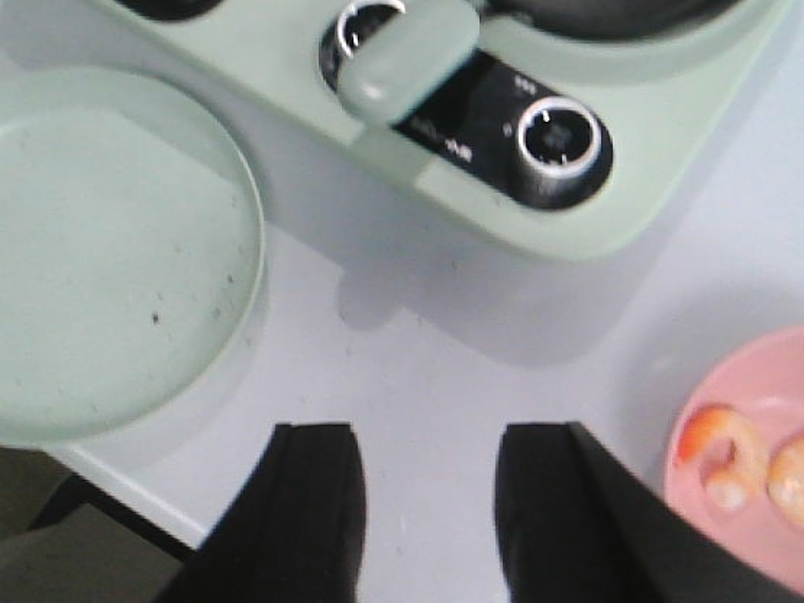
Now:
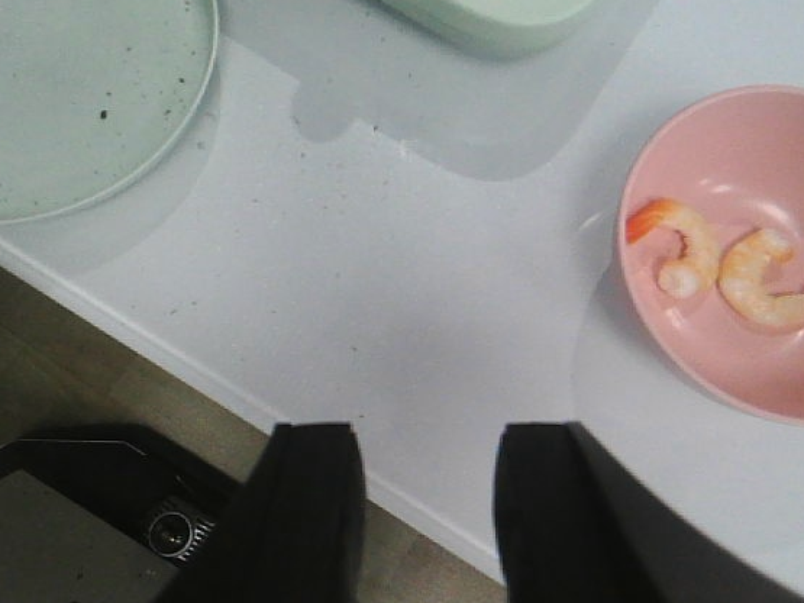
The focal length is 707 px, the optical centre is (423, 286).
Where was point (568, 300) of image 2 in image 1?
hidden
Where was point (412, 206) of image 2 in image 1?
[457, 401]
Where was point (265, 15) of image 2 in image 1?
[308, 200]
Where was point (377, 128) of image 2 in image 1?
[421, 316]
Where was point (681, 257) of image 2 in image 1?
[730, 461]
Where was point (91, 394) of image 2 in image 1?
hidden
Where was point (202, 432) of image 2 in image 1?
hidden
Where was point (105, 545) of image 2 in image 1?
[166, 580]
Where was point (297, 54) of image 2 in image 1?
[341, 241]
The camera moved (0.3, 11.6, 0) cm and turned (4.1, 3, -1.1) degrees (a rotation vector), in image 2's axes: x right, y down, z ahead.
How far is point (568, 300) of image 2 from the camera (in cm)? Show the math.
Match in image 1: hidden, so can't triangulate
Estimated depth ≈ 32.4 cm
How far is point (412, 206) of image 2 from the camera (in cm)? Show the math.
Match in image 1: (457, 401)
Lens distortion: small
With the camera's turn undone = (457, 401) rotated by (-4.1, -3, 1.1) degrees = (417, 454)
Shift in y = 454 − 206 = 248 px
Pixels from centre = 454 − 286 = 168 px
Depth = (focal length × move down − pixels from centre × move ahead) ÷ shift = (707 × 11.6 − 168 × 0) ÷ 248 = (8201.2 − 0) ÷ 248 = 8201.2 ÷ 248 = 33.1 cm
